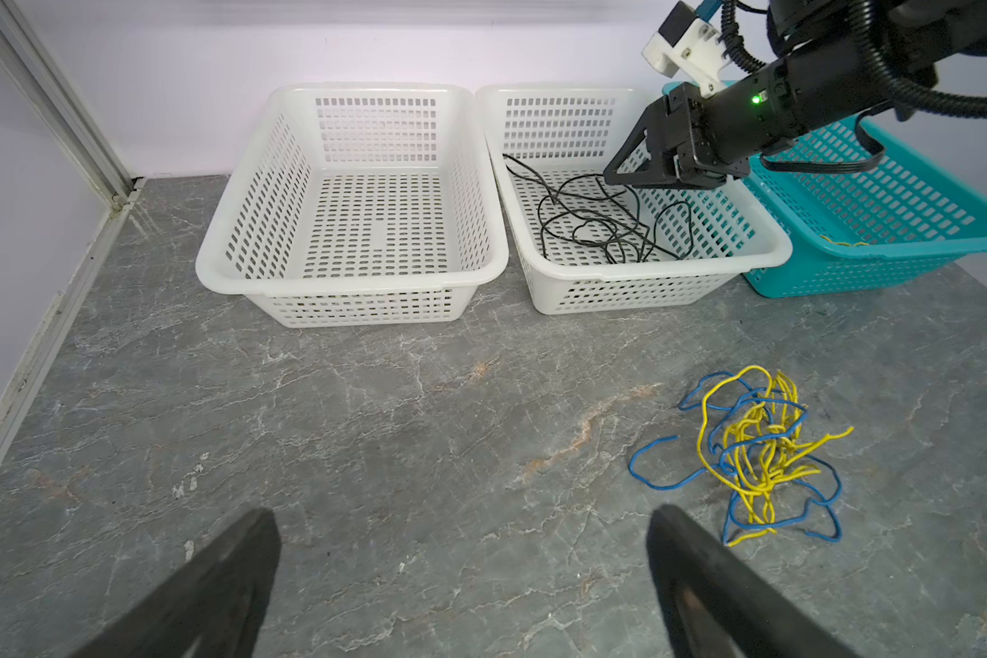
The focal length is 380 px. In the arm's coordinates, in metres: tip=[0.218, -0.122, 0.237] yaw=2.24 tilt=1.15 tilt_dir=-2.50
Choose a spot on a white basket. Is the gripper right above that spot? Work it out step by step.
White basket: pixel (357, 231)
Where the gripper would land: (433, 610)
Offset right in the image ≈ -0.108 m
Offset up in the image ≈ 0.375 m
Image right, in the arm's axes = (cos(yaw), sin(yaw)) = (cos(2.24), sin(2.24)) = (-0.620, 0.784)
Image up, in the arm's axes = (-sin(yaw), cos(yaw)) = (-0.784, -0.620)
Move = offset right * image right + offset up * image up = -0.108 * (-0.620, 0.784) + 0.375 * (-0.784, -0.620) = (-0.227, -0.317) m
Goal = tip + move = (0.218, -0.122) + (-0.227, -0.317) = (-0.009, -0.439) m
Distance to move = sqrt((-0.227)^2 + (-0.317)^2) = 0.390 m
Lined up (within 0.02 m)? 0.390 >= 0.02, so no
